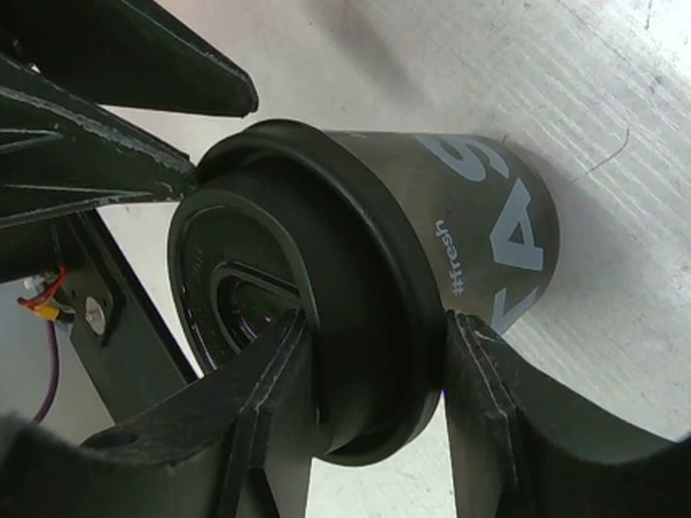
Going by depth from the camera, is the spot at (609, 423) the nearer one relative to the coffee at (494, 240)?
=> yes
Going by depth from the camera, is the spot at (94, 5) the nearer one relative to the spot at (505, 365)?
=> no
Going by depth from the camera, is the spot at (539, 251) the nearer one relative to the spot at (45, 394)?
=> yes
